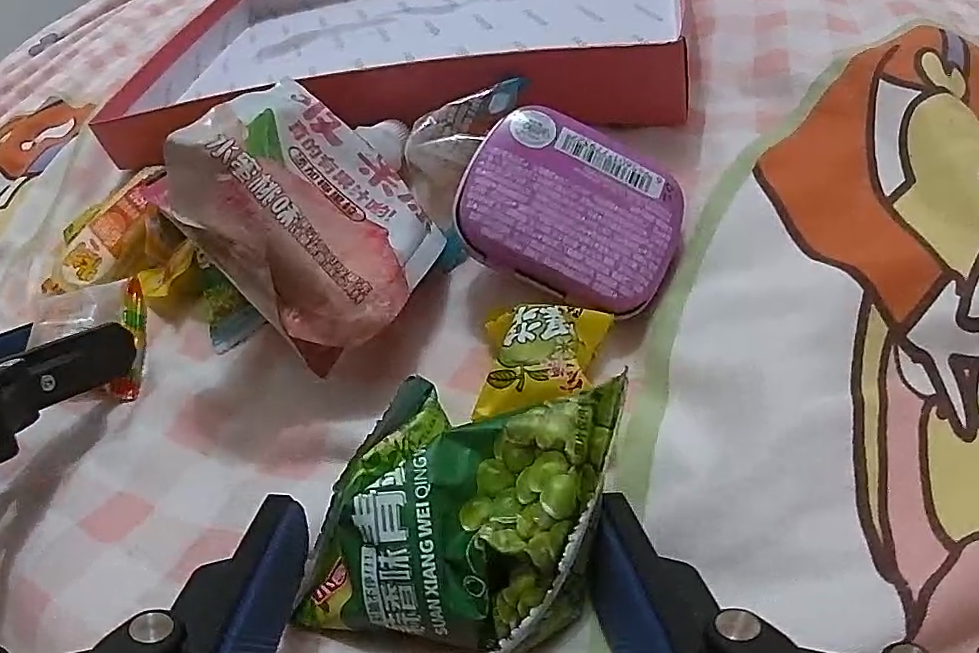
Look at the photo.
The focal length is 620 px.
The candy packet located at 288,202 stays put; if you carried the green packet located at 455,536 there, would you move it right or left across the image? left
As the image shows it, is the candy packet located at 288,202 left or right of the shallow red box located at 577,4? left
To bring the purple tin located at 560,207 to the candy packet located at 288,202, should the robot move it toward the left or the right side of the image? left
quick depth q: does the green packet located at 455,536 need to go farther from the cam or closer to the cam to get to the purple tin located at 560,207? farther
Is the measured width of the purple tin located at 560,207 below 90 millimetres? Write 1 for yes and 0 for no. 1
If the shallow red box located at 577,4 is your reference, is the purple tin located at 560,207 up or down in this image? down
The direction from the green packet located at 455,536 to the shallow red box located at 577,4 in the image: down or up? up
